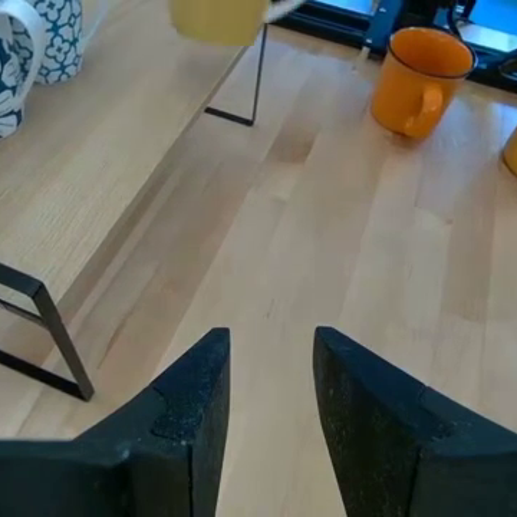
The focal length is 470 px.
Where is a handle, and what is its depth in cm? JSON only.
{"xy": [421, 122], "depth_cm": 59.0}
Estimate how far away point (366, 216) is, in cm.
54.0
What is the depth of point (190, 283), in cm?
47.0
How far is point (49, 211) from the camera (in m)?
0.33
